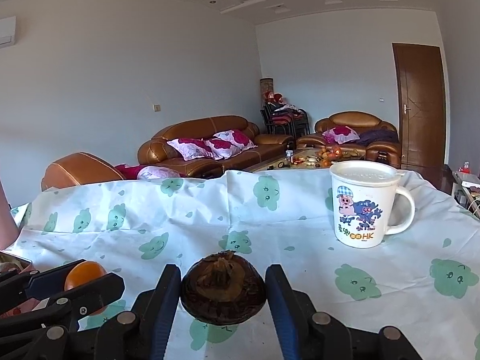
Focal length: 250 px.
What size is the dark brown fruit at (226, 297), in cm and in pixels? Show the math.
Physical size ≈ 3.8 cm
Opposite edges: (200, 259), (243, 322)
Size in the image = √((243 - 200)² + (322 - 259)²) = 76 px
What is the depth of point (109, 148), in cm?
250.1
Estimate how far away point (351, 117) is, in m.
3.290
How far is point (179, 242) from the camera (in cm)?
35.0
